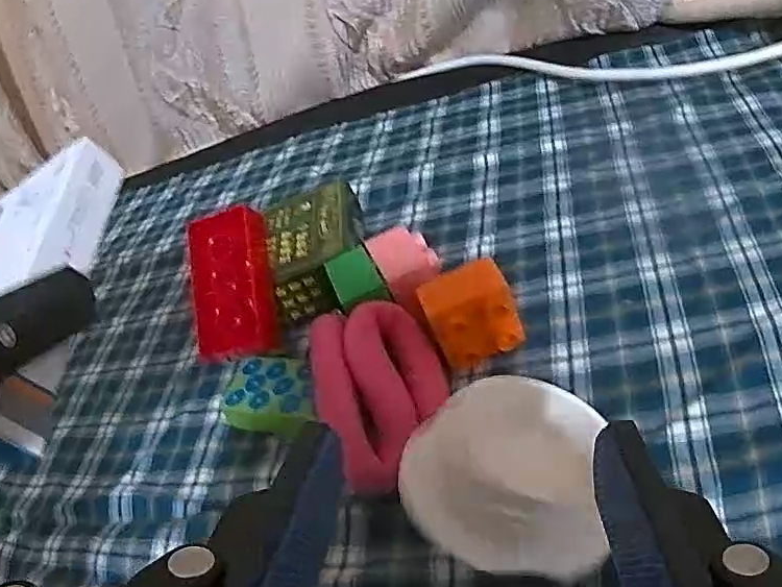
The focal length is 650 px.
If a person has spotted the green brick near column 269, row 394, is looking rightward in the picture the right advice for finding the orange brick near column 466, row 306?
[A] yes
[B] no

[A]

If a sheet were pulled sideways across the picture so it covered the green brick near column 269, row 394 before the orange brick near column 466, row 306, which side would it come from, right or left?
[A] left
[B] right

[A]

